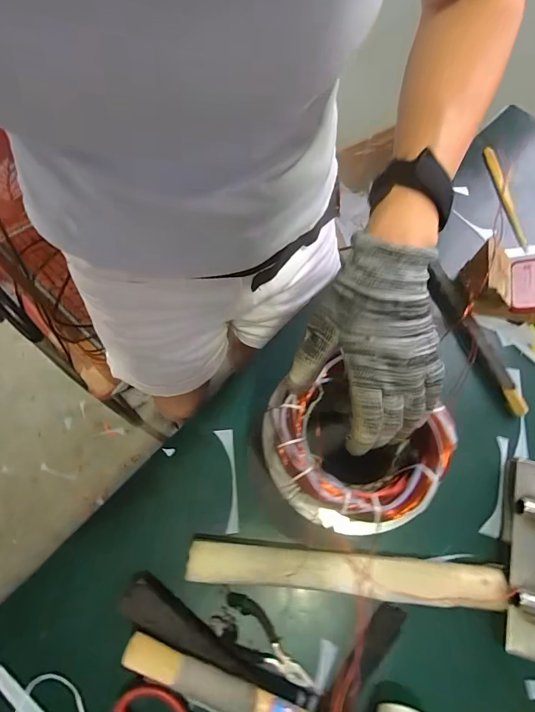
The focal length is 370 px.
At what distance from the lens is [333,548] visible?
0.41 metres

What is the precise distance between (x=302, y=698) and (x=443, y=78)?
0.56m

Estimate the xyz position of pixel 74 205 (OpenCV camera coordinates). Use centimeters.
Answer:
(-16.4, -12.8, 31.5)

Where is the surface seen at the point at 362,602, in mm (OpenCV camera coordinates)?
(103, 269, 404)

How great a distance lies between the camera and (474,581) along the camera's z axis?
390 millimetres

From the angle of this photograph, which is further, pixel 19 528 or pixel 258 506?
pixel 19 528

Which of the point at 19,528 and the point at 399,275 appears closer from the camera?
the point at 399,275

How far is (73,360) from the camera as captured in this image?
0.69 m

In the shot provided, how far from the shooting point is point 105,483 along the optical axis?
1096 mm

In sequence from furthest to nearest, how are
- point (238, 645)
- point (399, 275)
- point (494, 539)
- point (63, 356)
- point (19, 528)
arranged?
point (19, 528)
point (63, 356)
point (494, 539)
point (238, 645)
point (399, 275)

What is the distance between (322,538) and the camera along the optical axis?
416mm

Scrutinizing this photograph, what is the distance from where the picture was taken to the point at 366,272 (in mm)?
244

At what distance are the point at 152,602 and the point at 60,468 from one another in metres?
0.90

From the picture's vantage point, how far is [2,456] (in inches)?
43.69

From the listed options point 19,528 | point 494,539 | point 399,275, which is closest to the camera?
point 399,275

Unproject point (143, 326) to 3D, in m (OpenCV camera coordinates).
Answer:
(-0.159, -0.038, 0.475)

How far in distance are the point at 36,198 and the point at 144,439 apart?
3.012 feet

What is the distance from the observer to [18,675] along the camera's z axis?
369 millimetres

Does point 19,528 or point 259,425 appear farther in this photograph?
point 19,528

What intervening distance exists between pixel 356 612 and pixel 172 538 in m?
0.22

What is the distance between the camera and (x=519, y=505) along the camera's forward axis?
0.41m

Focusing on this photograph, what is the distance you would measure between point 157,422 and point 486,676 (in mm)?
974

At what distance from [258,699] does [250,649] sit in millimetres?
50
